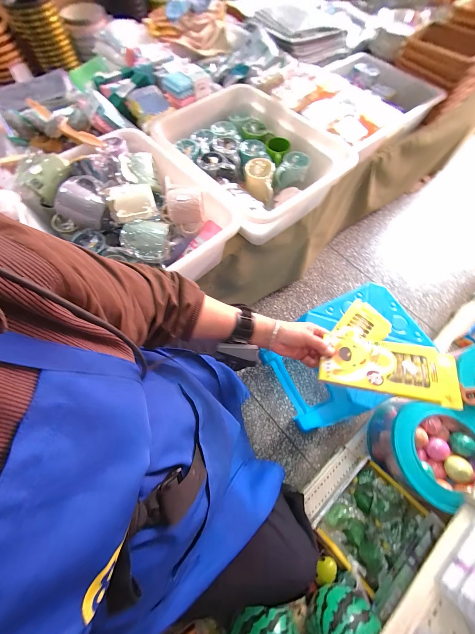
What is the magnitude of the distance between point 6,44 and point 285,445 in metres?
2.635

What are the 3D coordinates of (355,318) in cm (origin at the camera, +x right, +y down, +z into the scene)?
(29.9, 0.4, 60.8)

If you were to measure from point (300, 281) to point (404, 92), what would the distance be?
34.76 inches

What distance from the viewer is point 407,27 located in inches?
41.48

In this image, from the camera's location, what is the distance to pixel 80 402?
168 mm

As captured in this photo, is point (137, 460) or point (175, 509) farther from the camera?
point (175, 509)

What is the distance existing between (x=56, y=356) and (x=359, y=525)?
36.13 inches

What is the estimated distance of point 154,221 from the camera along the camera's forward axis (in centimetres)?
59.6

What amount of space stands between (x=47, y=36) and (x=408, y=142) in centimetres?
213.0

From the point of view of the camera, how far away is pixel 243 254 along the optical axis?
0.774 meters

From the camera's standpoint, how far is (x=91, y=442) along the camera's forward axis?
16.7cm

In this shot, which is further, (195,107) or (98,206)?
(195,107)

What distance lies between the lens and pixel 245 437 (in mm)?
663

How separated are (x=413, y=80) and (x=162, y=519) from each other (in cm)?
160.1

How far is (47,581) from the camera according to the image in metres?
0.129

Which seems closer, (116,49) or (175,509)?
(175,509)

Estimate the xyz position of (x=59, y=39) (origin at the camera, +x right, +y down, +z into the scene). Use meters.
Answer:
(-1.076, -1.679, 1.452)

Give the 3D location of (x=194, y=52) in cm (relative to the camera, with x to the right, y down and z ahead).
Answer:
(-19.3, -119.3, 108.4)

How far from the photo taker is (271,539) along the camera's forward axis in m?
0.458

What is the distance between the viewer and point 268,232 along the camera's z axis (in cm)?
67.0

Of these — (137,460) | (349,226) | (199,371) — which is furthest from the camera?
(349,226)

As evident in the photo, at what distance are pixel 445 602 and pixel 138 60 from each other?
5.556 feet

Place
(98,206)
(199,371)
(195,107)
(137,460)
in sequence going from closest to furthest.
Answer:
1. (137,460)
2. (199,371)
3. (98,206)
4. (195,107)
